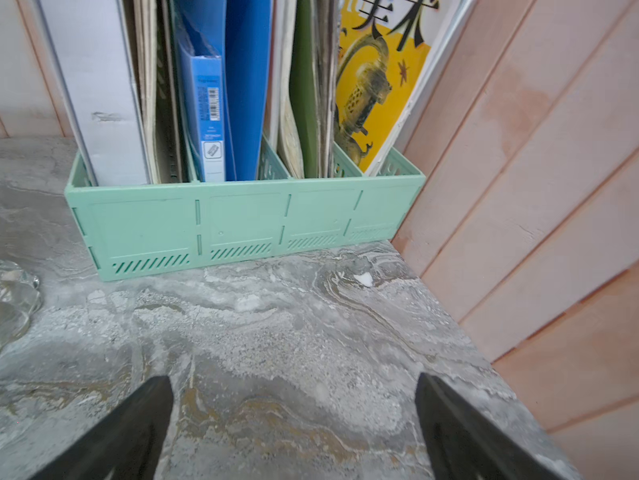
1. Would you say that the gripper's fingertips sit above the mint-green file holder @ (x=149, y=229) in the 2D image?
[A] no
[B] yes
[A] no
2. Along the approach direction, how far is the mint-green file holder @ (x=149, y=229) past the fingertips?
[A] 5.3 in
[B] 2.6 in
[A] 5.3 in
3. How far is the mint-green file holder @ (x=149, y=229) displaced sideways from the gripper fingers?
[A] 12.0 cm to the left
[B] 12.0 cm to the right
[A] 12.0 cm to the left
